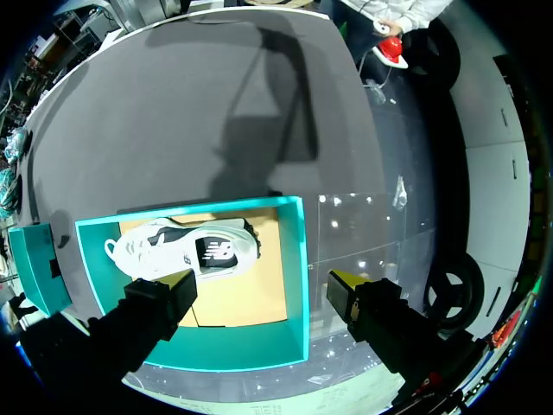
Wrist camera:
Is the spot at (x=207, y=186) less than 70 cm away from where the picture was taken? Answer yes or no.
yes
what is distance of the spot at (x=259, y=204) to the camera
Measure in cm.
21.6 cm
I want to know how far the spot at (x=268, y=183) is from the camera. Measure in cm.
35.5 cm
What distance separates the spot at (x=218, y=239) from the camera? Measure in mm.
300 mm
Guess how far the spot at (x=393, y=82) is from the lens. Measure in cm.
123.6 cm
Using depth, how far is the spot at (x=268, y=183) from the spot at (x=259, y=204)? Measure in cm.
14.6 cm
